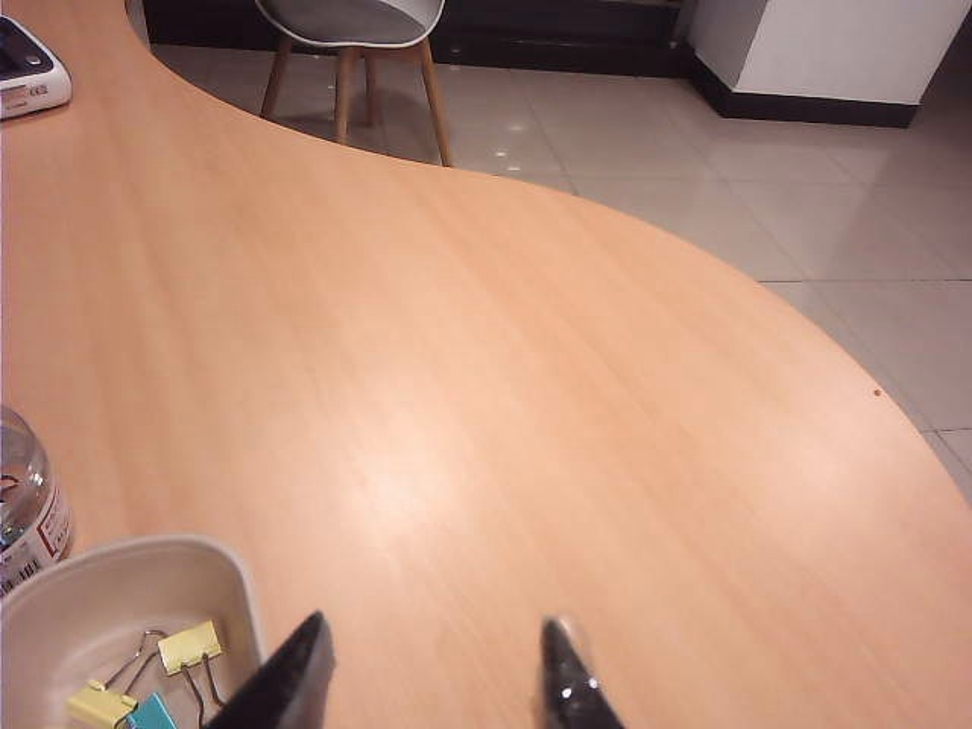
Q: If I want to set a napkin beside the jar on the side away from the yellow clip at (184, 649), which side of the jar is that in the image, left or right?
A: Left.
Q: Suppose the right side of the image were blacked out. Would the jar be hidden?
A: No.
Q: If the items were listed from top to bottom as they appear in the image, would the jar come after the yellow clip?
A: No.
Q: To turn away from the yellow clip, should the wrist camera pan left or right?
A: Right.
